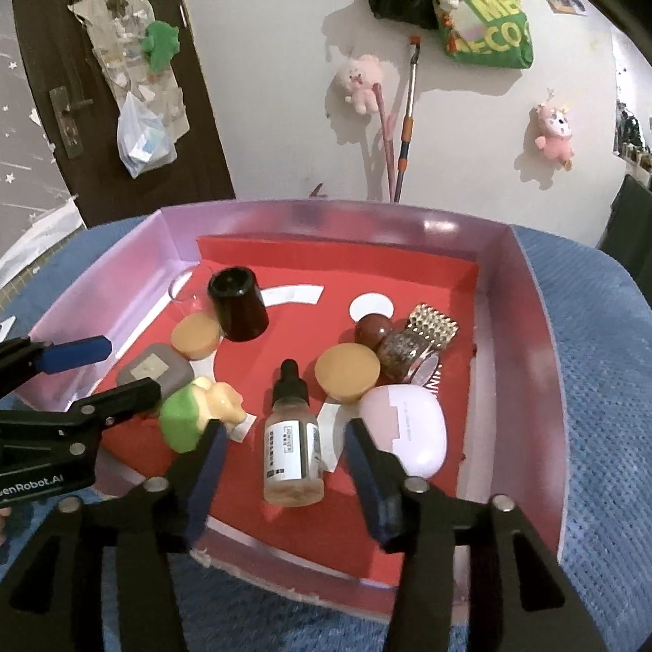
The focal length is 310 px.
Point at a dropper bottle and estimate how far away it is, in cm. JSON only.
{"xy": [293, 465], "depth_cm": 13.1}
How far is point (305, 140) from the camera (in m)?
1.090
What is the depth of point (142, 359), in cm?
20.2
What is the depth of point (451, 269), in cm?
19.9
